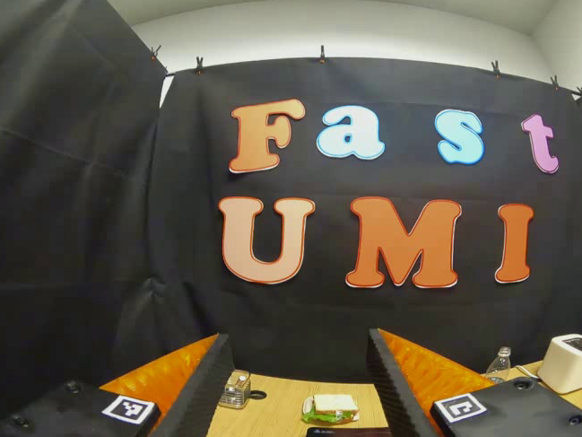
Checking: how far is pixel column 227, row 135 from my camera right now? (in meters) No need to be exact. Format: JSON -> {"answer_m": 1.06}
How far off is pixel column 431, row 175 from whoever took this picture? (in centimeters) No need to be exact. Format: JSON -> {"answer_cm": 87}
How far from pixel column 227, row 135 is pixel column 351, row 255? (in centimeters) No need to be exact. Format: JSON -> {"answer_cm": 69}
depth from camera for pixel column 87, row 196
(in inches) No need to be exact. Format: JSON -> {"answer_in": 26}
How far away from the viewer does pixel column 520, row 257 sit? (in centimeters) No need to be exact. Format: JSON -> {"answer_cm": 77}
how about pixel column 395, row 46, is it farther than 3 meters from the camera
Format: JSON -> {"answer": false}
